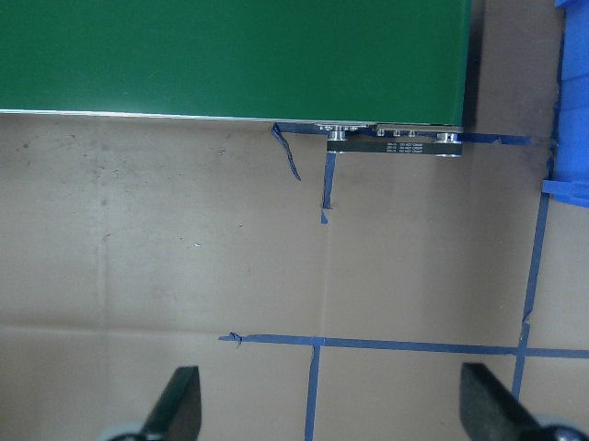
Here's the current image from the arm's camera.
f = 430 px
- What lateral offset separates the green belt at (231, 55) from the gripper's fingertips?
A. right 7.1 cm
B. left 7.1 cm
- B. left 7.1 cm
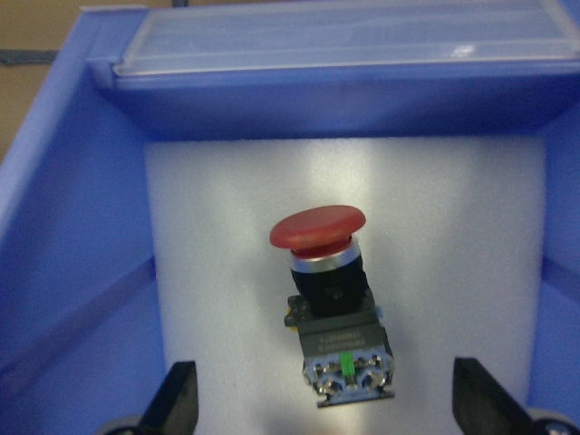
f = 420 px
- What lateral offset separates the red-capped button at (330, 284) from the gripper's fingertips? Give it in cm.
- right 0.4 cm
